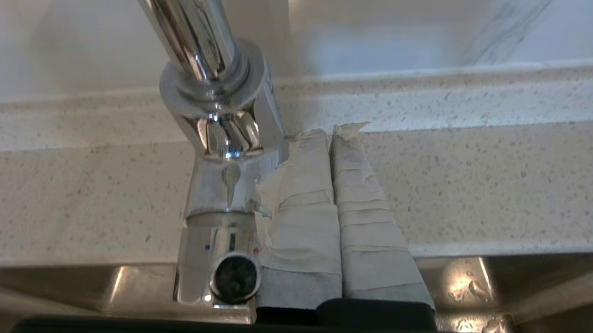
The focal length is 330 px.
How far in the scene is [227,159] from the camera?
0.499 feet

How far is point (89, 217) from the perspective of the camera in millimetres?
226

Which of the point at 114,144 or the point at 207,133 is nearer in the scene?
the point at 207,133

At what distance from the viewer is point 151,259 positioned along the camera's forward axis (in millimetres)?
209

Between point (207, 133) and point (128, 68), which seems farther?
point (128, 68)

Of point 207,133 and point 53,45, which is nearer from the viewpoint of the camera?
point 207,133

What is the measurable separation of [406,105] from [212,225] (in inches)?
5.82

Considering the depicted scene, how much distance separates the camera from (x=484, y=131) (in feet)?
0.760

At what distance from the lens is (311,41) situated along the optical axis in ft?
0.625

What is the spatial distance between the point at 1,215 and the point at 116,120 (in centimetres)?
10.8

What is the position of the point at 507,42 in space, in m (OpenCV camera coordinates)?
(0.123, -0.072, 0.190)

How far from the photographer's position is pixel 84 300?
0.326 m

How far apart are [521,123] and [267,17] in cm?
18.9

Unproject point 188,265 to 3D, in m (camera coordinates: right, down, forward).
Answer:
(-0.046, 0.042, 0.140)

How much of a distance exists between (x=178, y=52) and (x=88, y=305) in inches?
13.52

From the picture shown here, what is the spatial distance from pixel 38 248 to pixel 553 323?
42.7cm

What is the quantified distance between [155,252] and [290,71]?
144 millimetres

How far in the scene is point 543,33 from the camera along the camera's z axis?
185mm

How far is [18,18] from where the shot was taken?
0.180 metres

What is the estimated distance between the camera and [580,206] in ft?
0.663

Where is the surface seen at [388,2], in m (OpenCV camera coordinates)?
(0.049, -0.086, 0.172)
